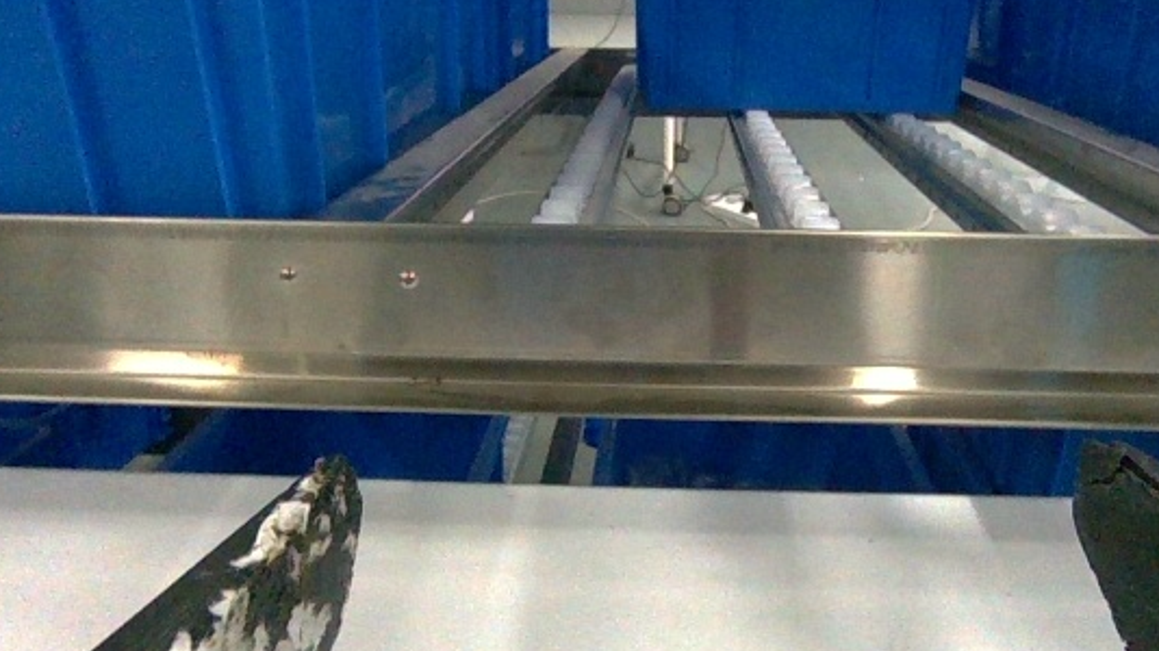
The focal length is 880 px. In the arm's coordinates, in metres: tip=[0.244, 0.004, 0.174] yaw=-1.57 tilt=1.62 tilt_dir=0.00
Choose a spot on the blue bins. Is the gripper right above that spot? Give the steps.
Blue bins: pixel (196, 40)
Where the gripper would land: below the image
Error right in the image ~ -0.197 m
Error up in the image ~ 0.300 m
Image right, in the arm's axes = (cos(yaw), sin(yaw)) = (cos(-1.57), sin(-1.57)) = (0.001, -1.000)
Image up, in the arm's axes = (-sin(yaw), cos(yaw)) = (1.000, 0.001)
Move = error right * image right + error up * image up = -0.197 * (0.001, -1.000) + 0.300 * (1.000, 0.001) = (0.300, 0.197) m
New position = tip + move = (0.244, 0.004) + (0.300, 0.197) = (0.544, 0.201) m
Length of the move = sqrt(0.300**2 + 0.197**2) = 0.359 m
Lined up (within 0.02 m)? 0.359 >= 0.02, so no
